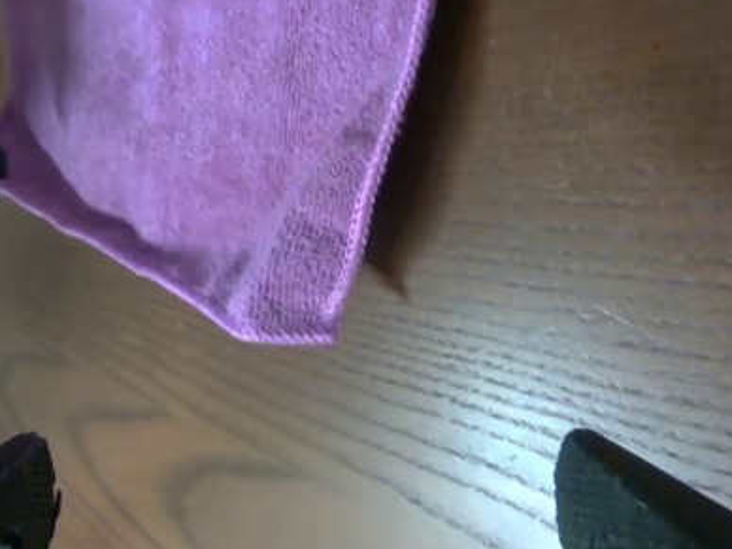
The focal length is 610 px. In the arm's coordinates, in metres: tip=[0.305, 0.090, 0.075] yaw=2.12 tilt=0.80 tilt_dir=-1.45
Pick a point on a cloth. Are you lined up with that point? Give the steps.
Cloth: at (216, 38)
Spot straight below the gripper: (529, 361)
Offset right in the image ≈ -0.124 m
Offset up in the image ≈ 0.100 m
Image right, in the arm's axes = (cos(yaw), sin(yaw)) = (cos(2.12), sin(2.12)) = (-0.522, 0.853)
Image up, in the arm's axes = (-sin(yaw), cos(yaw)) = (-0.853, -0.522)
Move = offset right × image right + offset up × image up = -0.124 × (-0.522, 0.853) + 0.100 × (-0.853, -0.522) = (-0.021, -0.158) m
New position = tip + move = (0.305, 0.090) + (-0.021, -0.158) = (0.284, -0.068) m
Distance to move = √((-0.021)² + (-0.158)²) = 0.159 m
Lined up (within 0.02 m)? 0.159 ≥ 0.02, so no
